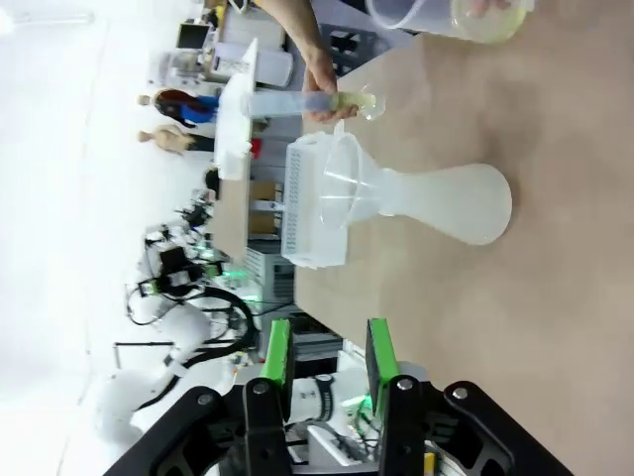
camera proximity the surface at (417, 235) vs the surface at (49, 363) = the surface at (417, 235)
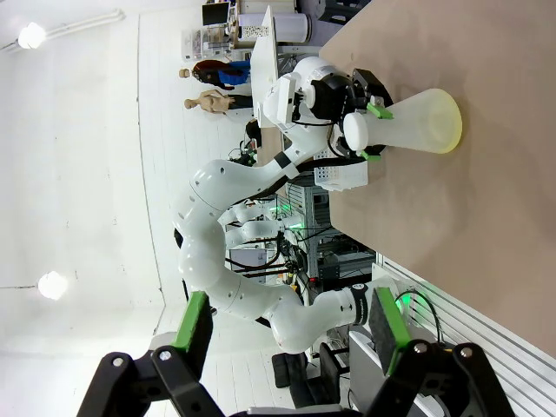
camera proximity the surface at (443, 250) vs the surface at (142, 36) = the surface at (443, 250)
